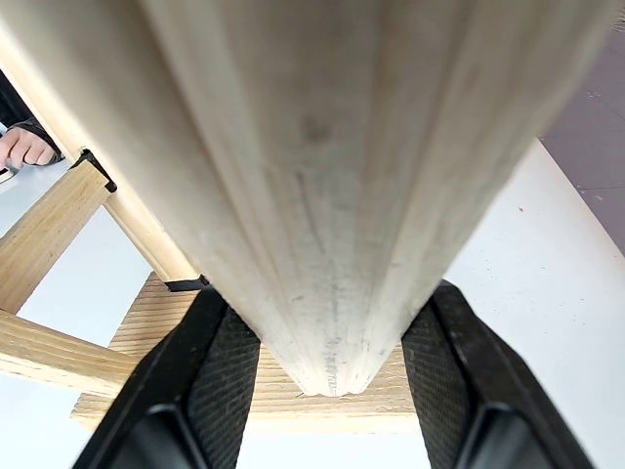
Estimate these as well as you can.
<question>Could you check if point column 367, row 342 is closer to the camera than 10 centimetres? Answer yes or no.</question>
<answer>Yes.</answer>
<question>Point column 36, row 224 — depth (cm)? Number only.</question>
<answer>14.9</answer>
<question>What is the direct line distance between point column 36, row 224 and point column 287, row 328 (cm)? Number only.</question>
<answer>16.1</answer>
<question>Which of point column 489, row 330 or point column 497, row 265 is the shorter distance from the camera?</question>
<answer>point column 489, row 330</answer>
